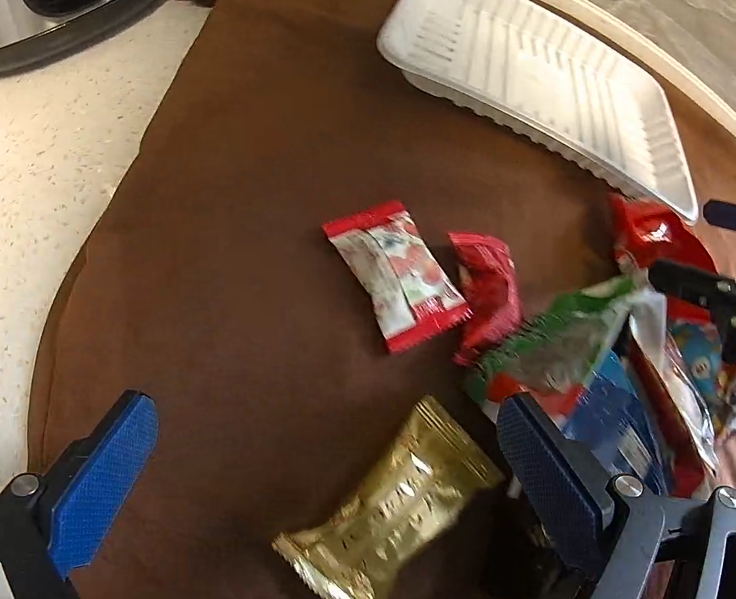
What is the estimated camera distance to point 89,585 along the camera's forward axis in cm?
12.0

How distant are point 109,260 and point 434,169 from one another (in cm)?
18.5

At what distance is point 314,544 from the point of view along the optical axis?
14.3 centimetres

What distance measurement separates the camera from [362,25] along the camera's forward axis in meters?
0.265

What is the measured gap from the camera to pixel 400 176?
23.0 cm

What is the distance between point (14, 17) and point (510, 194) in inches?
13.38

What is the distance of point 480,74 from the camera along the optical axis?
284mm

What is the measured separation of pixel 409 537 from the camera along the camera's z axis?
0.149m

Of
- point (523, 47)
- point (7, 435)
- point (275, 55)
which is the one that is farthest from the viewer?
point (523, 47)

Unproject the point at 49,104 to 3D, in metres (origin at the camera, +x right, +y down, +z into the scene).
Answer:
(-0.214, -0.131, 0.200)

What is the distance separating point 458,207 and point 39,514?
23.3 cm

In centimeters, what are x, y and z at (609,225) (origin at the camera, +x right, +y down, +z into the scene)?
(17.7, -5.1, 26.5)

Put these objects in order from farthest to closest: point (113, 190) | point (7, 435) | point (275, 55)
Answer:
point (275, 55)
point (113, 190)
point (7, 435)

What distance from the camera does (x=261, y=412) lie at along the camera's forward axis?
6.69 inches

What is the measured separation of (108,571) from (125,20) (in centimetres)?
35.1

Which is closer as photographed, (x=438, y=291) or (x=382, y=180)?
(x=438, y=291)

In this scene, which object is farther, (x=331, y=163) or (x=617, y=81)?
(x=617, y=81)

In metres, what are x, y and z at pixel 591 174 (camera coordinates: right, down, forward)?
(0.175, -0.093, 0.280)

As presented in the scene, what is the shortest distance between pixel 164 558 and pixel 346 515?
8.0 centimetres

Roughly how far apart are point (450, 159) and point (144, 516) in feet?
0.825

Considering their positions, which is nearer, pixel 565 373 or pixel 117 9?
pixel 565 373

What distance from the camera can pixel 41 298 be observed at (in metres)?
0.163

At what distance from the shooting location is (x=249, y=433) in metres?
0.166
